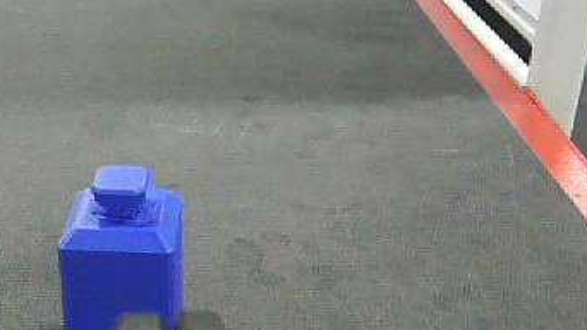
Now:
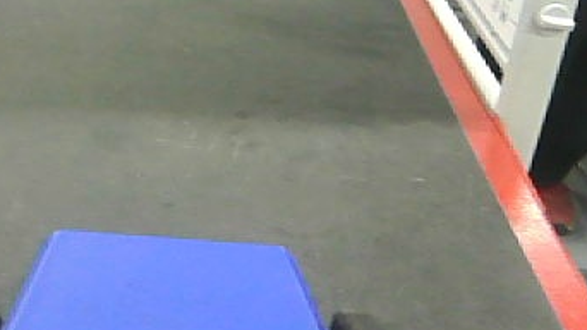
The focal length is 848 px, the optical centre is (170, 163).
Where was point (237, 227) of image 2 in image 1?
[252, 205]
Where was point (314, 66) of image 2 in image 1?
[323, 51]
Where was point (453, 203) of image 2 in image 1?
[495, 172]
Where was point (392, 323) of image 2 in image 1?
[442, 295]
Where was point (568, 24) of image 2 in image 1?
out of view
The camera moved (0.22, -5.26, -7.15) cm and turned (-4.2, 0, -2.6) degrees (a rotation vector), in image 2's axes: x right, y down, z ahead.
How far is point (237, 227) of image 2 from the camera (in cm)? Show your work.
In image 1: (252, 205)
Lens distortion: small
Corrected for the turn = (252, 205) rotated by (4.2, 0, 2.6) degrees = (251, 146)
Parallax in y = 146 − 227 = -81 px
Pixels from centre = 146 − 163 = -17 px
Depth = (focal length × move down − pixels from centre × move ahead) / parallax = (848 × (-5.26) − (-17) × (-7.15)) / (-81) = (-4460.48 − 121.55) / (-81) = -4582.03 / (-81) = 56.6 cm
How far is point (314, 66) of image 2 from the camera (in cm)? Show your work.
In image 1: (323, 51)
Lens distortion: small
Corrected for the turn = (323, 51) rotated by (4.2, 0, 2.6) degrees = (331, -6)
Parallax in y = -6 − 66 = -72 px
Pixels from centre = -6 − 163 = -169 px
Depth = (focal length × move down − pixels from centre × move ahead) / parallax = (848 × (-5.26) − (-169) × (-7.15)) / (-72) = (-4460.48 − 1208.35) / (-72) = -5668.83 / (-72) = 78.7 cm
